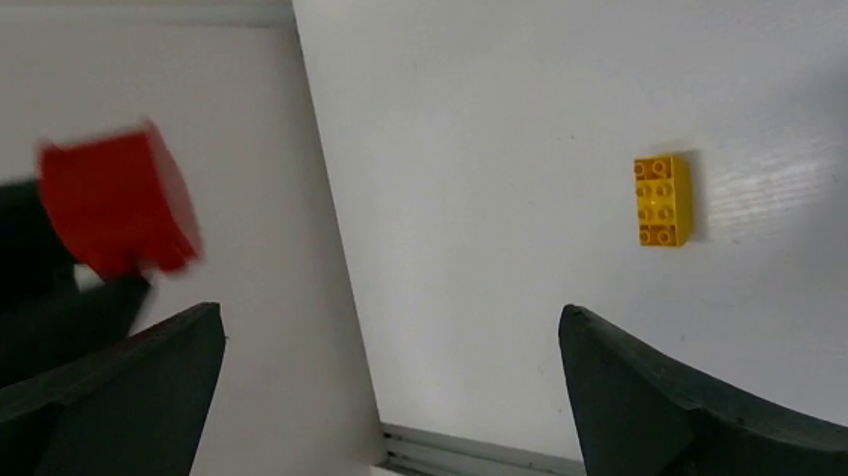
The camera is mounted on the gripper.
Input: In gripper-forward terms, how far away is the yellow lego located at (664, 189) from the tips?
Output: 8.1 in
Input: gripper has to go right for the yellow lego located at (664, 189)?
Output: Yes
